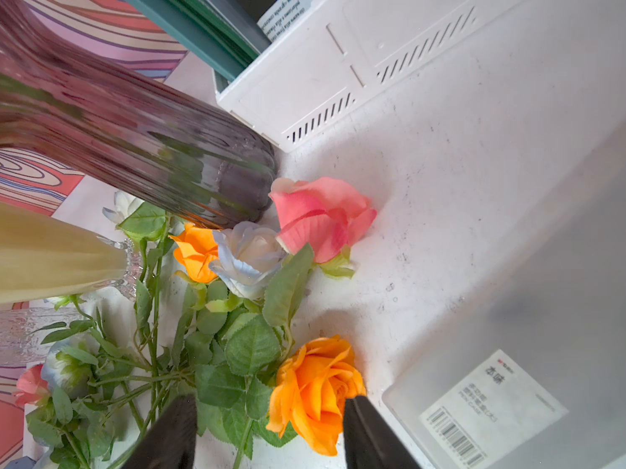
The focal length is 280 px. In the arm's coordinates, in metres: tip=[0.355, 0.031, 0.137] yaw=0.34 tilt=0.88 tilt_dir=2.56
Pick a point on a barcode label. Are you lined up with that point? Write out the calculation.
Barcode label: pixel (441, 421)
Spot straight below the gripper: (384, 361)
Gap right in the image: about 0.035 m
Gap up in the image: about -0.023 m
Image right, in the arm's axes = (cos(yaw), sin(yaw)) = (cos(0.34), sin(0.34)) = (0.943, 0.333)
Image up, in the arm's axes = (-sin(yaw), cos(yaw)) = (-0.333, 0.943)
Move = gap right * image right + gap up * image up = 0.035 * (0.943, 0.333) + (-0.023) * (-0.333, 0.943) = (0.041, -0.010) m
Goal = tip + move = (0.355, 0.031) + (0.041, -0.010) = (0.396, 0.021) m
Length of the move = sqrt(0.041^2 + (-0.010)^2) = 0.042 m
Lined up (within 0.02 m)? 0.042 >= 0.02, so no
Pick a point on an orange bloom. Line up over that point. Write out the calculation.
Orange bloom: pixel (318, 377)
Spot straight below the gripper: (384, 361)
Gap right in the image: about -0.029 m
Gap up in the image: about -0.006 m
Image right, in the arm's axes = (cos(yaw), sin(yaw)) = (cos(0.34), sin(0.34)) = (0.943, 0.333)
Image up, in the arm's axes = (-sin(yaw), cos(yaw)) = (-0.333, 0.943)
Move = gap right * image right + gap up * image up = -0.029 * (0.943, 0.333) + (-0.006) * (-0.333, 0.943) = (-0.025, -0.015) m
Goal = tip + move = (0.355, 0.031) + (-0.025, -0.015) = (0.330, 0.016) m
Length of the move = sqrt((-0.025)^2 + (-0.015)^2) = 0.029 m
Lined up already (within 0.02 m)? 0.029 >= 0.02, so no
